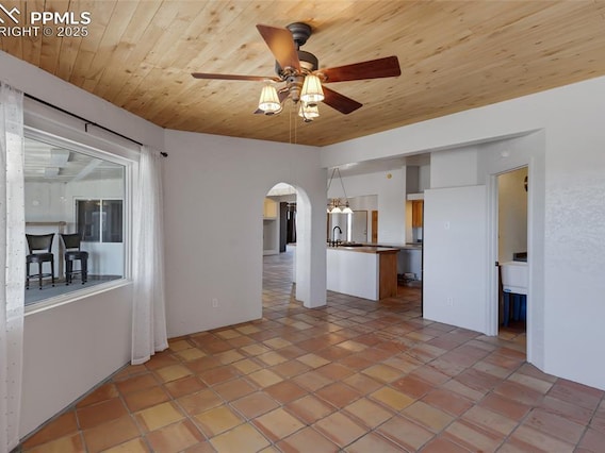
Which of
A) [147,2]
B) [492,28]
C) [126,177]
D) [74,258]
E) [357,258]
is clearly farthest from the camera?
[357,258]

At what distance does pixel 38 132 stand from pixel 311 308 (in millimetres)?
4324

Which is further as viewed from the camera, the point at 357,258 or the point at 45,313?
the point at 357,258

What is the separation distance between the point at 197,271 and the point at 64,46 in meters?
2.89

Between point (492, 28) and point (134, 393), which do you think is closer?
point (492, 28)

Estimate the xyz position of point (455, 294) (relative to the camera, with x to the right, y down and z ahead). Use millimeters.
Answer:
(2206, 978, 4711)

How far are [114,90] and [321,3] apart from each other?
216 centimetres

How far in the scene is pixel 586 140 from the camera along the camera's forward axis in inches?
118

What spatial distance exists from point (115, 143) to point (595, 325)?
4.86 m

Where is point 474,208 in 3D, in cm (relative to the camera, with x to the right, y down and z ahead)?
(235, -24, 446)

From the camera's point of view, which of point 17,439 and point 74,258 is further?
point 74,258

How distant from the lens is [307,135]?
4712mm

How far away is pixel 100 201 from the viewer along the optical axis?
3358mm

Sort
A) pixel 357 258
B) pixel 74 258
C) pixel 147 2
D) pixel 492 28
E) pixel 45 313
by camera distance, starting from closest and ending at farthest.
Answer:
1. pixel 147 2
2. pixel 492 28
3. pixel 45 313
4. pixel 74 258
5. pixel 357 258

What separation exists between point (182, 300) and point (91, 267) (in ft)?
4.42

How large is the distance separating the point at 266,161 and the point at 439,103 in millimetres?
2559

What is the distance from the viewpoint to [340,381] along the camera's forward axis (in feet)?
10.1

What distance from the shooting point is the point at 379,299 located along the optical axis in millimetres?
6185

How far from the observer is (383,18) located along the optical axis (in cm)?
192

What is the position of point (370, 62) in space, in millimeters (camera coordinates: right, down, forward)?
(369, -901, 1779)

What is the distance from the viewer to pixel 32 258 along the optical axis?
2504 millimetres

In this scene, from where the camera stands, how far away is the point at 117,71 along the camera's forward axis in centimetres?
254

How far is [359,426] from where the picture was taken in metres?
2.40
